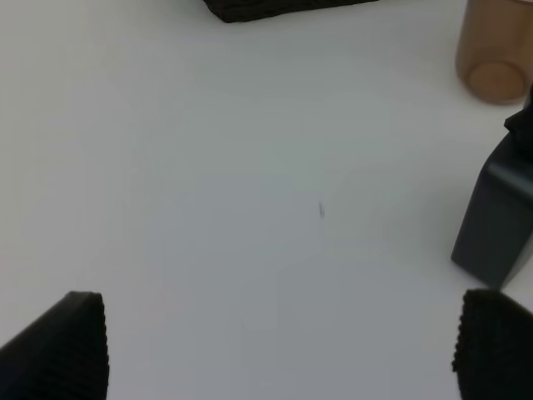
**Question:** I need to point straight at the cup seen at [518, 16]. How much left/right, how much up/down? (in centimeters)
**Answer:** Adjust 14.6 centimeters to the right and 1.2 centimeters up.

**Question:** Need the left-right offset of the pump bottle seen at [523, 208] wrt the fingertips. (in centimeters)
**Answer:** My estimate is 11.5 centimeters to the right.

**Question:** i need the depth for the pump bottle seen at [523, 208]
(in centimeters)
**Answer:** Around 28.3 centimeters.

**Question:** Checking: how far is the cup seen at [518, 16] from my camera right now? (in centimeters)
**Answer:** Around 36.3 centimeters.

